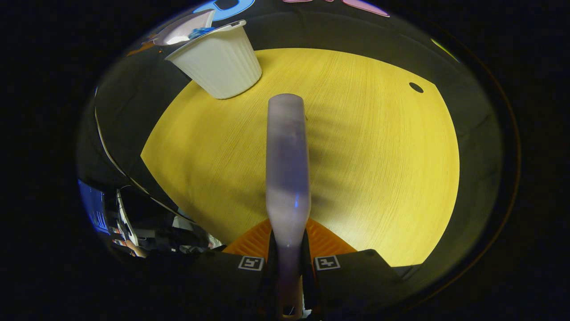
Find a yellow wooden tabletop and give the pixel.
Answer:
(365,147)

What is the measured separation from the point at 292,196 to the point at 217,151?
0.210m

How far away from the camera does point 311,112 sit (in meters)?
0.231

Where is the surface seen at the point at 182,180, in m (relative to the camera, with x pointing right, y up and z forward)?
(-0.229, -0.042, 0.253)

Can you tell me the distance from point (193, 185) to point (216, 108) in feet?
0.661

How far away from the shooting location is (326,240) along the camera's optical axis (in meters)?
0.095

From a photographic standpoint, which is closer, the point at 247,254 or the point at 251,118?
the point at 247,254

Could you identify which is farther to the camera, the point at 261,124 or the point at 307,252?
the point at 261,124

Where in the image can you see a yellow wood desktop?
(379,179)

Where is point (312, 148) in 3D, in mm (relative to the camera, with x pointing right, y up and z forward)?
(42, 28, 219)

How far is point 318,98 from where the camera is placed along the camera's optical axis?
233 millimetres

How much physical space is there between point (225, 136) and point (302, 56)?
12.40 inches

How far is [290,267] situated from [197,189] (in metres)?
0.241

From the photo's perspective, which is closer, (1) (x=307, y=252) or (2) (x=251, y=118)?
(1) (x=307, y=252)

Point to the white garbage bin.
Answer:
(220,65)

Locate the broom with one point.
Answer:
(287, 169)

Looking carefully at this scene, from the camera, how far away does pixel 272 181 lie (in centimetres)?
10.4

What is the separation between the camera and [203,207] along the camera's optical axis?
0.232 m

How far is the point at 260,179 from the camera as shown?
0.733ft

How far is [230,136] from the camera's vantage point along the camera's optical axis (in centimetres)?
25.0

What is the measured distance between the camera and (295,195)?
99 mm
